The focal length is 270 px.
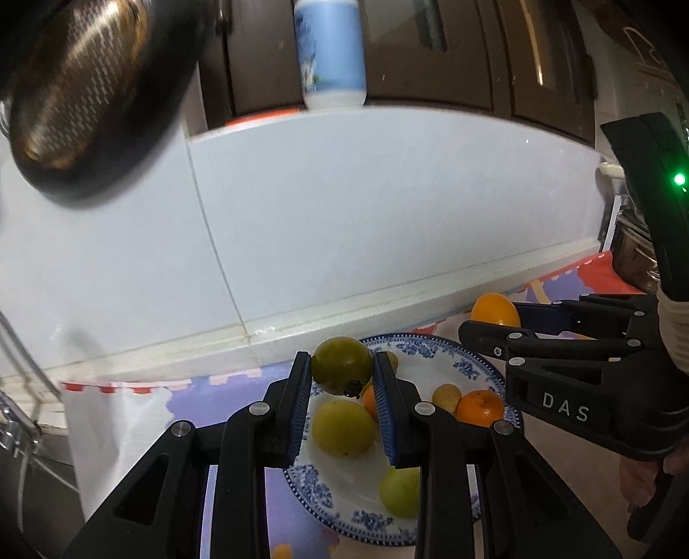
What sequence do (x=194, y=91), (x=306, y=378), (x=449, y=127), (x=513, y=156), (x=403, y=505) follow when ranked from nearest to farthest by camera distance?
(x=306, y=378), (x=403, y=505), (x=194, y=91), (x=449, y=127), (x=513, y=156)

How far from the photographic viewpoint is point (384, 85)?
0.23m

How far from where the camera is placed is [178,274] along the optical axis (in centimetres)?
21.4

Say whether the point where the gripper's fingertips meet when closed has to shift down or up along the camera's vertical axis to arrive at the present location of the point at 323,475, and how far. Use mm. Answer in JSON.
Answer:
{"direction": "down", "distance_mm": 111}

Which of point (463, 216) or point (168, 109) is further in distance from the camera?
point (463, 216)

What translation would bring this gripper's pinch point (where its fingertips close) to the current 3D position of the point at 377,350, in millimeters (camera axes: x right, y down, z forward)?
(40, 28, 149)

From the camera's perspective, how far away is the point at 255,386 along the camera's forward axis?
25.6 centimetres

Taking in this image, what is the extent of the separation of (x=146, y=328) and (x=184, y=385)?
0.254 ft

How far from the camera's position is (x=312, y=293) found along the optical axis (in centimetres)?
26.6

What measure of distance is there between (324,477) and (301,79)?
337mm

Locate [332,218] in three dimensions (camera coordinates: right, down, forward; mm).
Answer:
(-8, -65, 228)

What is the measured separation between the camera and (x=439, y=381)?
0.24 m

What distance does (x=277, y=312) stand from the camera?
0.27m

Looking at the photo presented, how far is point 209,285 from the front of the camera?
229 millimetres

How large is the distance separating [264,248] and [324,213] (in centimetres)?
6.1

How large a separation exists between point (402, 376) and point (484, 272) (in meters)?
0.18

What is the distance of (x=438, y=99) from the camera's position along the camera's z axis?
9.59 inches

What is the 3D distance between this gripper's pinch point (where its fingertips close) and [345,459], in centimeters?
11.7

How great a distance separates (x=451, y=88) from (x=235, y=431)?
381 millimetres

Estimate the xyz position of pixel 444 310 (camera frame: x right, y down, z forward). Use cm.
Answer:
(12.6, 2.3, 30.8)

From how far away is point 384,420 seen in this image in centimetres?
7.9

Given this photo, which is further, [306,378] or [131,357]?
[131,357]

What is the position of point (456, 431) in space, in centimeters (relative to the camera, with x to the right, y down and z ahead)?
(3.2, 3.8, 6.0)

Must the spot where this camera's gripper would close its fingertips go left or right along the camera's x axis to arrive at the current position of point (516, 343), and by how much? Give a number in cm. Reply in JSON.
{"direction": "right", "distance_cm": 7.7}

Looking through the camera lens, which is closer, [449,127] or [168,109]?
[168,109]

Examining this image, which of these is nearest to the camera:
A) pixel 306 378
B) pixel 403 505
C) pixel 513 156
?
pixel 306 378

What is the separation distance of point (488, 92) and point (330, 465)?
1.554 feet
